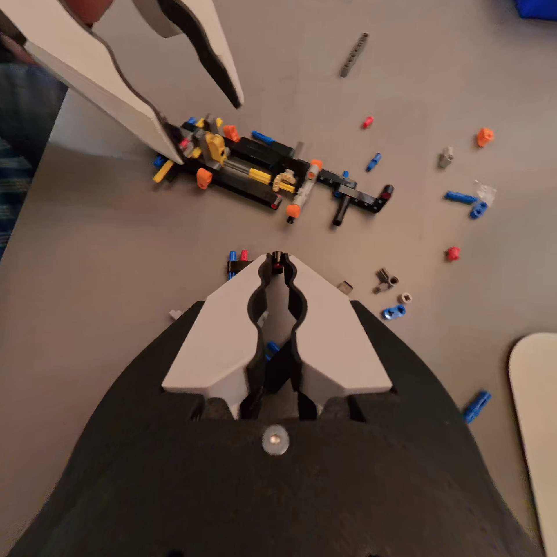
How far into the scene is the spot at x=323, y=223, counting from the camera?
The z-distance from the camera to the spot at x=323, y=223 is 18.3 centimetres.
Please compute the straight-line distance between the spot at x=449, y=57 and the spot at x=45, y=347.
Measured point to point, the spot at x=449, y=57 and the spot at x=45, y=347 are 43.2 centimetres apart.
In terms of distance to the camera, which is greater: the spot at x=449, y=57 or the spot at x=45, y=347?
Looking at the spot at x=449, y=57 and the spot at x=45, y=347, the one further back is the spot at x=449, y=57.
